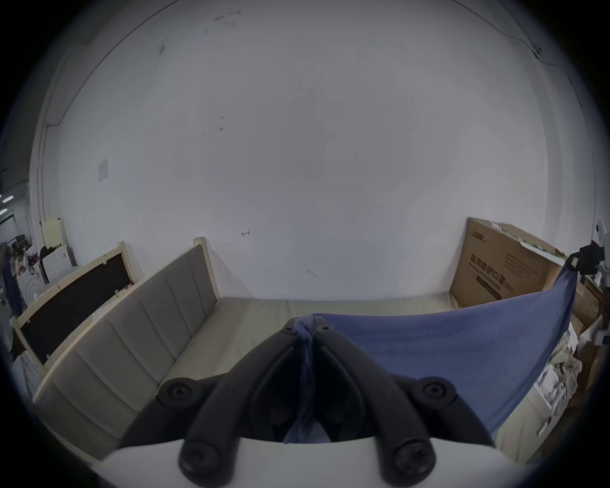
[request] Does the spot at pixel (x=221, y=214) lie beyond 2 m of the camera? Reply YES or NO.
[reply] NO.
